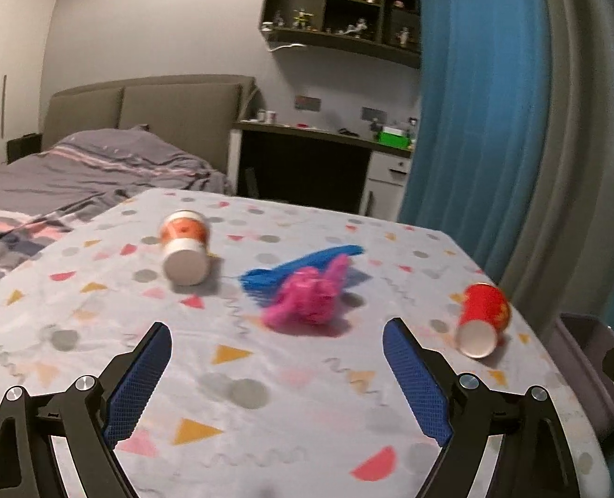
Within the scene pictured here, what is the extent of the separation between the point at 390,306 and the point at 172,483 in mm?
308

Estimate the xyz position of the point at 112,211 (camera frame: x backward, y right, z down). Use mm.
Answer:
(-466, -383, -75)

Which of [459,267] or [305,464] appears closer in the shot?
[305,464]

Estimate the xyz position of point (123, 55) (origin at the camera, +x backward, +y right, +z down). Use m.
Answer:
(-1.453, -1.347, -1.496)

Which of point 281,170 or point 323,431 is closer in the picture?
point 323,431

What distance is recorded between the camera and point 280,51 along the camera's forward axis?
1.564m

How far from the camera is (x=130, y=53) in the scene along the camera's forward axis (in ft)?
4.769

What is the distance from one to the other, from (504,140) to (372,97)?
4.368 ft

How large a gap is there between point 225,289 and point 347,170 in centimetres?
128.4

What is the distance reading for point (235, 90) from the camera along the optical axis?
1510 mm

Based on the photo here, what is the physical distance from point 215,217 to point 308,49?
1.656 m

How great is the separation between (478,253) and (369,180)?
2.636 ft

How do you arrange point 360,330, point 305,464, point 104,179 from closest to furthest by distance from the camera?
point 305,464 < point 360,330 < point 104,179

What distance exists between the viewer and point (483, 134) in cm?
71.1

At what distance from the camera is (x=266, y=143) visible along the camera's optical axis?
1.593m

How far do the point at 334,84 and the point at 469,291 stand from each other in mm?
1775

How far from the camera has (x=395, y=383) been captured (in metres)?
0.234

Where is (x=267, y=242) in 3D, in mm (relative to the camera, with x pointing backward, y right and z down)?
(-460, -64, -11)

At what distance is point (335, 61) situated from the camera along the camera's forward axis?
160.2cm

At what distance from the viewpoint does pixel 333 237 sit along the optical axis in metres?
0.526

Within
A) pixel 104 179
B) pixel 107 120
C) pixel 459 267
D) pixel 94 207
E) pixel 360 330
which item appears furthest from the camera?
pixel 107 120

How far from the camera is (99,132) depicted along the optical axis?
1.318m

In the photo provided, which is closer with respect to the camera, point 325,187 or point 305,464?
point 305,464
